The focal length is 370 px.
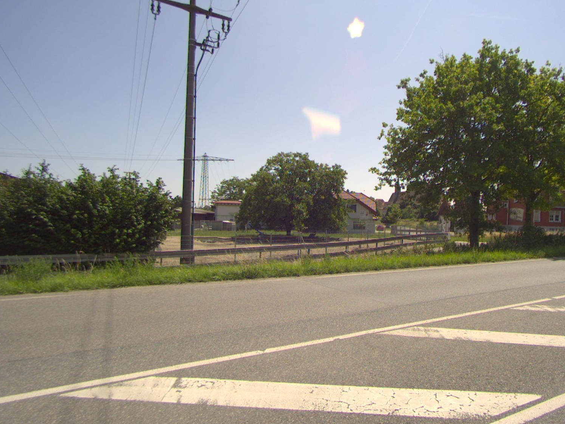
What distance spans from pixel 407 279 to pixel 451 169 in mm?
13569

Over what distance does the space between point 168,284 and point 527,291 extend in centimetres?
785

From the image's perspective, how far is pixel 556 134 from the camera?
20.1m

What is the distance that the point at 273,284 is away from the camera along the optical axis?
8454 mm

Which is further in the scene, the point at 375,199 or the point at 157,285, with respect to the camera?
the point at 375,199

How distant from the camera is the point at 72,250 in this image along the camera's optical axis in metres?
15.5

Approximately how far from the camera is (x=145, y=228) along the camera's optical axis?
54.8 feet

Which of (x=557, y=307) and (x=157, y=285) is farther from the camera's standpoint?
(x=157, y=285)

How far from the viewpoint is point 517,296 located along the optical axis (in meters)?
7.20

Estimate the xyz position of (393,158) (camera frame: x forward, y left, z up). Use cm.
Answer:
(2558, -780, 362)

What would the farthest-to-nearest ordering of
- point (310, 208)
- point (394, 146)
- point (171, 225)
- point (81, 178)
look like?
point (310, 208)
point (394, 146)
point (171, 225)
point (81, 178)

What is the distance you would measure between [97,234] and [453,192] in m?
20.6

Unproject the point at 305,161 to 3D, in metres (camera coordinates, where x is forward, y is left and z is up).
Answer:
(48.53, -3.08, 6.29)

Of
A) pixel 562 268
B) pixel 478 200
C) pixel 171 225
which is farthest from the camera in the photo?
pixel 478 200

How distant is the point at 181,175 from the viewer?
1900cm

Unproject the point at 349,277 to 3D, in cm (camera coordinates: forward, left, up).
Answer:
(955, -174, -163)

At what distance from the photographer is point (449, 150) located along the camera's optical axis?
2205 cm

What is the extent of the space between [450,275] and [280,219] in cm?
3735

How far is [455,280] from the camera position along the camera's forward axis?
9236mm

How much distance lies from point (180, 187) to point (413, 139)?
50.0 feet

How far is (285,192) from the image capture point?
45.3 meters

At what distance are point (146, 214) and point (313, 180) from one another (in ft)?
105

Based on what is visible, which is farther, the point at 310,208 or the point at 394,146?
the point at 310,208
